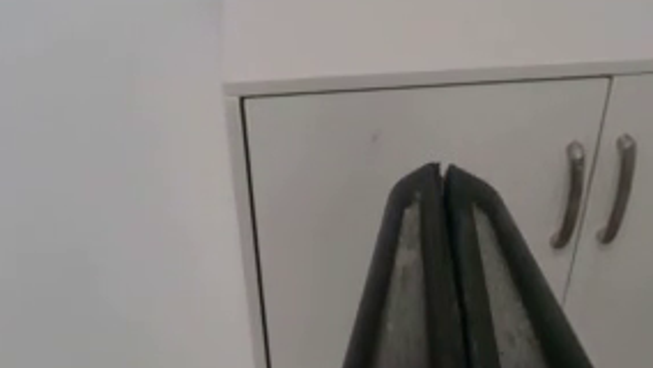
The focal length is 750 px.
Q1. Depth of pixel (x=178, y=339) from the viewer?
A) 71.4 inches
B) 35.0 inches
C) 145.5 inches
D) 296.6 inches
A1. B

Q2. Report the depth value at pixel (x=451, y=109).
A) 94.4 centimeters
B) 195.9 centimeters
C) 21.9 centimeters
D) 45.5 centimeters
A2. D

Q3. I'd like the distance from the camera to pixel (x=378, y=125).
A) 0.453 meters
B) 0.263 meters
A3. A

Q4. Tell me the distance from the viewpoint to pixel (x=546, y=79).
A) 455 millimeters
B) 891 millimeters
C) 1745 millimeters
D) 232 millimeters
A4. A

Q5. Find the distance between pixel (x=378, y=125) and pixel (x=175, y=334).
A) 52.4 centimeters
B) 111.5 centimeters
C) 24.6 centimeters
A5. A

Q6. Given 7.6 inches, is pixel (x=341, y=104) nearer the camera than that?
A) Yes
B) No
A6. B

